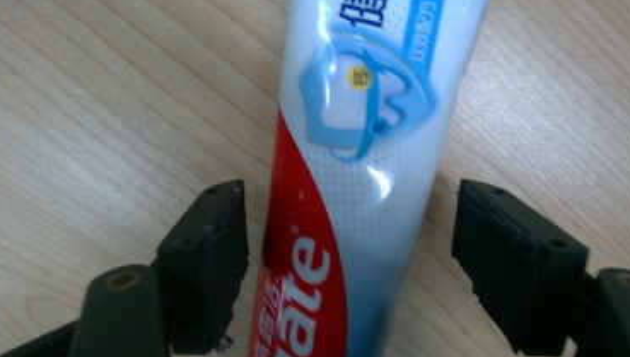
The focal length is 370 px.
Which of the tube at 359,185 and the spot at pixel 29,41 is at the greater distance from the camera? Use a full sentence. -> Of the tube at 359,185 and the spot at pixel 29,41, the one with the larger depth is the spot at pixel 29,41.
The spot at pixel 468,241 is how far from the camera in centimeters? Use a full sentence. -> The spot at pixel 468,241 sits 8.7 cm from the camera.
Distance of the spot at pixel 120,323 from the lens in centimeters? Use a full sentence. -> The spot at pixel 120,323 appears at a camera distance of 5.5 cm.
depth of the spot at pixel 14,139
In centimeters, please. Use a full sentence. -> The spot at pixel 14,139 is at a depth of 12.0 cm.
What's the camera depth reading for the spot at pixel 593,294 in centimeters? Use a full sentence. -> By my estimate, the spot at pixel 593,294 is 6.3 cm from the camera.
